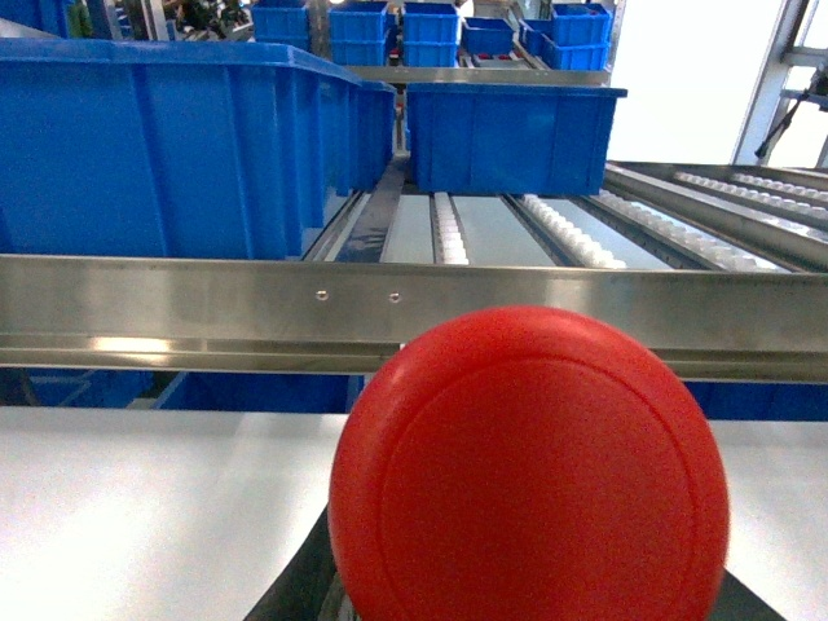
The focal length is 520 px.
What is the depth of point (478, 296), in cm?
41.7
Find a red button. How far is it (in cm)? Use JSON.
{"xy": [527, 467], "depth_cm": 6.1}
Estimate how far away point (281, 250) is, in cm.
41.2
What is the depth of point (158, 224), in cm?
39.2
